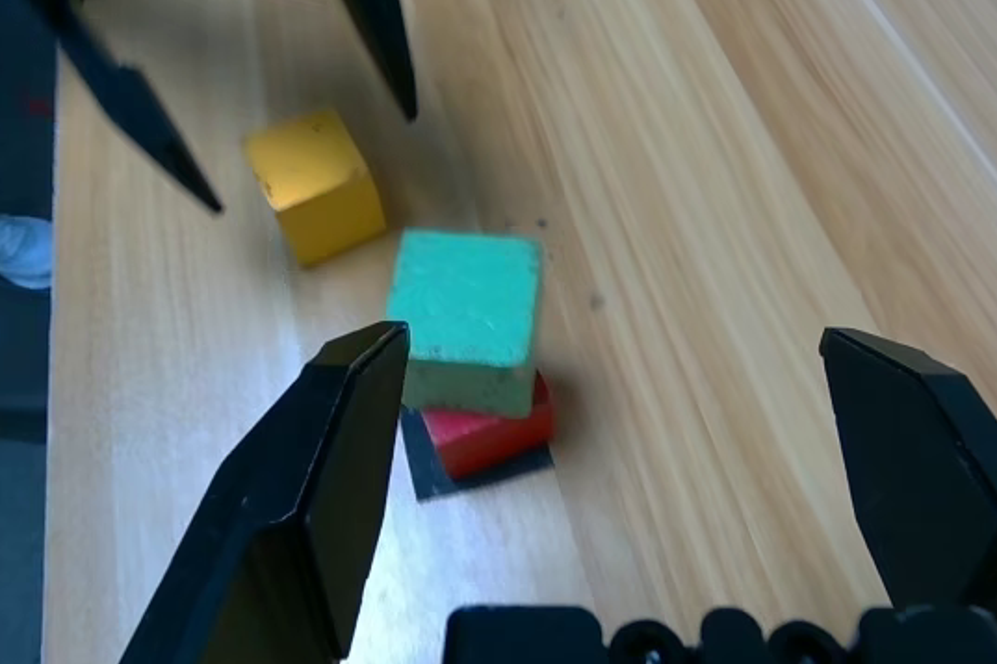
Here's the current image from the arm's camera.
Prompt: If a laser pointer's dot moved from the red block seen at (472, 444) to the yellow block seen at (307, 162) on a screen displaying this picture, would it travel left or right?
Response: left

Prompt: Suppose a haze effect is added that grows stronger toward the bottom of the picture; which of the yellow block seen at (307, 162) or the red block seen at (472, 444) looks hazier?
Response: the red block

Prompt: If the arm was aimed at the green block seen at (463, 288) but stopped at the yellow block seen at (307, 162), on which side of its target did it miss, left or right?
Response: left

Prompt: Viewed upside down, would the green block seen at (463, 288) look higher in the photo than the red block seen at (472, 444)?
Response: no

